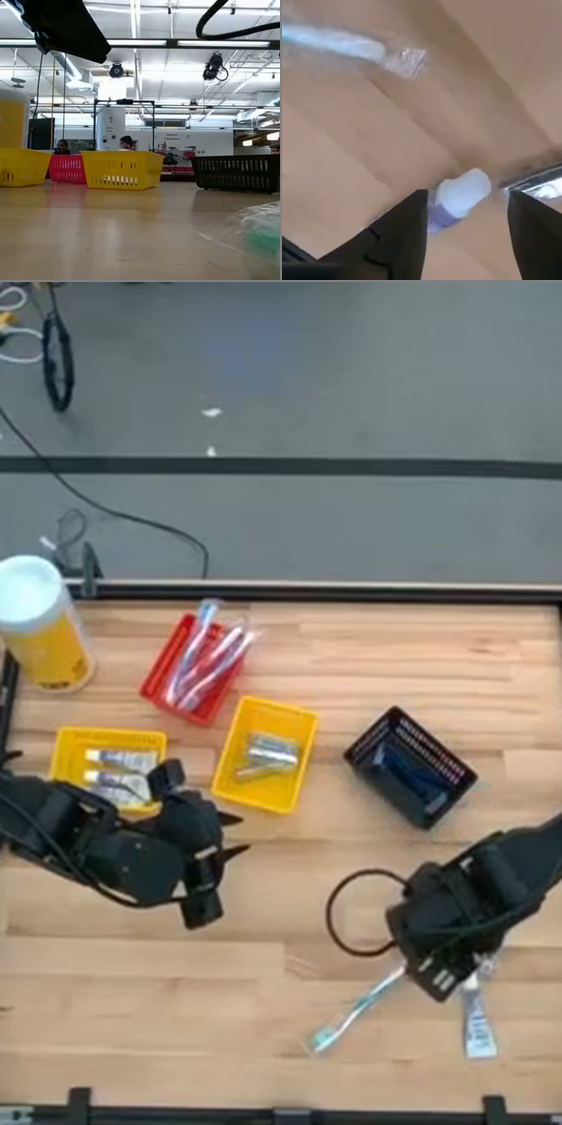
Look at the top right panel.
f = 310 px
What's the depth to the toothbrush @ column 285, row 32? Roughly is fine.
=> 15 cm.
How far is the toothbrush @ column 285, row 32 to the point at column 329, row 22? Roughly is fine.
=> Roughly 2 cm in a straight line.
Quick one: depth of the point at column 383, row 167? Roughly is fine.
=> About 18 cm from the camera.
